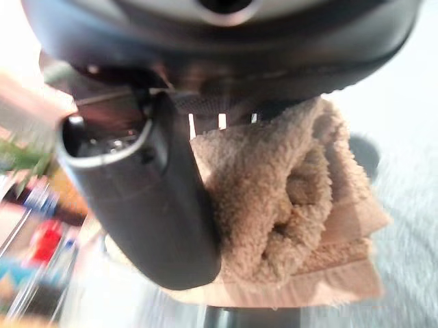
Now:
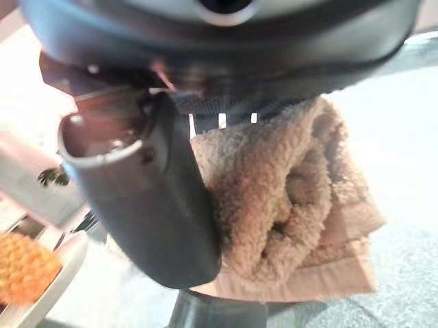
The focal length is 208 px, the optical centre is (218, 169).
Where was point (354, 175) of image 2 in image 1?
moved
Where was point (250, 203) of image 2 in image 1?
moved
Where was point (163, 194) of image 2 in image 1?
on the gripper
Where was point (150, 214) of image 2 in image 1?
on the gripper
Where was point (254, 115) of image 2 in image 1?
moved
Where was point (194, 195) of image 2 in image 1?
on the gripper
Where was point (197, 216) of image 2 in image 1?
on the gripper
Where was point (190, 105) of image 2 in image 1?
on the gripper
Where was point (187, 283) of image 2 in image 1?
on the gripper
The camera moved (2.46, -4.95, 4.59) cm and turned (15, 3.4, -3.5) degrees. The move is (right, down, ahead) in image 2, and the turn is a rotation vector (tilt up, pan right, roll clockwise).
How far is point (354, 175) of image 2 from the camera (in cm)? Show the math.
In image 1: it moved, so can't triangulate
Depth ≈ 9.7 cm
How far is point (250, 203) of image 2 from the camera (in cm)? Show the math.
In image 1: it moved, so can't triangulate
Depth ≈ 7.5 cm
